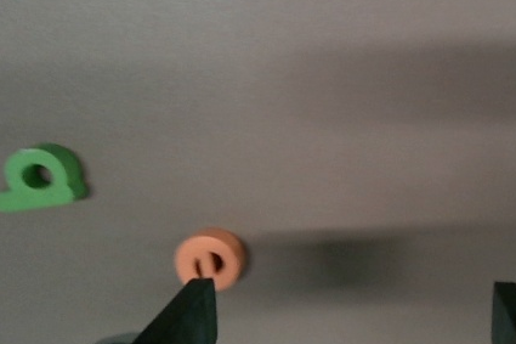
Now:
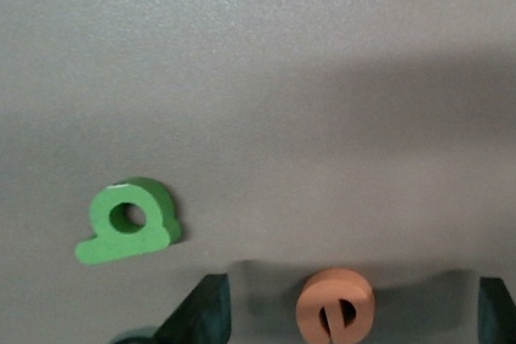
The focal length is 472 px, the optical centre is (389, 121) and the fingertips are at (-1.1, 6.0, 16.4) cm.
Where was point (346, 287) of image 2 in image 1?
[216, 243]
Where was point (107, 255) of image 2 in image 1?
[19, 206]
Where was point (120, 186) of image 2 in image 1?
[31, 150]
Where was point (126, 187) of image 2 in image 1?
[37, 152]
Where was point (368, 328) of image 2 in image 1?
[233, 276]
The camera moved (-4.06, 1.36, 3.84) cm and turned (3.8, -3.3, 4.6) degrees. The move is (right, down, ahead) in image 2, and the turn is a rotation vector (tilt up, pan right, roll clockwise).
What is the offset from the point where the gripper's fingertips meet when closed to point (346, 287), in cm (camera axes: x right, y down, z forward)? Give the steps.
In image 1: (216, 243)
Lens distortion: small
Without the rotation = (216, 243) rotated by (-3.8, 3.3, -4.6) degrees = (255, 287)
Shift in x = 255 − 346 = -91 px
Pixels from centre = 255 − 389 = -134 px
Depth = (focal length × move right − pixels from centre × move ahead) / shift = (472 × (-4.06) − (-134) × 3.84) / (-91) = (-1916.32 − (-514.56)) / (-91) = -1401.76 / (-91) = 15.4 cm
Right of the camera = (x − centre x) × depth / focal length = (346 − 389) × 15.4 / 472 = -1.4 cm
Down from the camera = (y − centre y) × depth / focal length = (287 − 121) × 15.4 / 472 = 5.4 cm
Offset = (right, down, depth) − fingertips = (-1.4, 5.4, 15.4) − (-1.1, 6.0, 16.4) = (-0.3, -0.6, -1.0) cm
If I closed now, would that point be between the fingertips? yes
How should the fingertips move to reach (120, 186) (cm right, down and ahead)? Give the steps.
In image 1: (31, 150)
Lens distortion: too large to triangulate
Depth ≈ 14.6 cm
Right of the camera = (x − centre x) × depth / focal length = (120 − 389) × 14.6 / 472 = -8.3 cm
Down from the camera = (y − centre y) × depth / focal length = (186 − 121) × 14.6 / 472 = 2.0 cm
Offset = (right, down, depth) − fingertips = (-8.3, 2.0, 14.6) − (-1.1, 6.0, 16.4) = (-7.2, -4.0, -1.8) cm
If I closed now, would that point be between the fingertips? no
